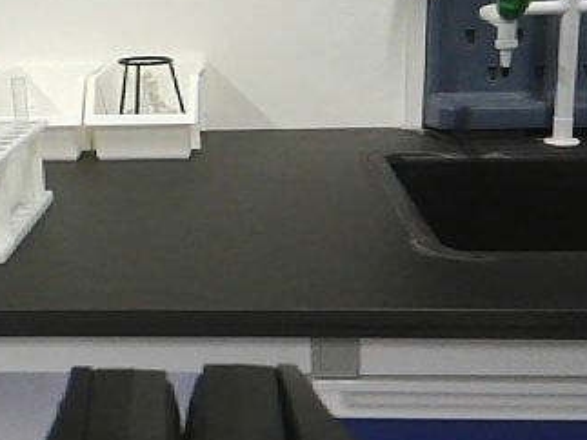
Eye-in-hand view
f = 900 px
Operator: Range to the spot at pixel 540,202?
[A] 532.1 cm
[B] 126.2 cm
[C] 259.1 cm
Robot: B
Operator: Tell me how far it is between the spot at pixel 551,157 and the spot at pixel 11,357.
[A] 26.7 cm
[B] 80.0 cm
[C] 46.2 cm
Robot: B
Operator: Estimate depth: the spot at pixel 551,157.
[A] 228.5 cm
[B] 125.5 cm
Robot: B
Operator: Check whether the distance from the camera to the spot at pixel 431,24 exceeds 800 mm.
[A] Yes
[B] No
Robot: A
